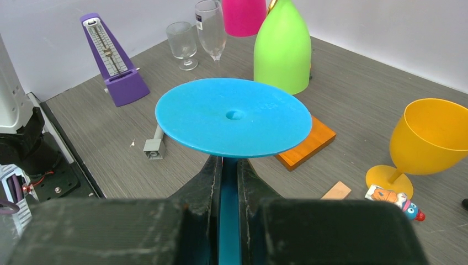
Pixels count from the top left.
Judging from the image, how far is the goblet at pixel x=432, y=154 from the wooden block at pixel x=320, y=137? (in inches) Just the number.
7.8
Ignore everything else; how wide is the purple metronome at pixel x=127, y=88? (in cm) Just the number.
6.7
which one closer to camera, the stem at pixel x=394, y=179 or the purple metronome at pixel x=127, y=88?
stem
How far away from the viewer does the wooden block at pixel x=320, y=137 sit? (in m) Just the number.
0.466
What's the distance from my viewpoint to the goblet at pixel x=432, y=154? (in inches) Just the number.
11.0
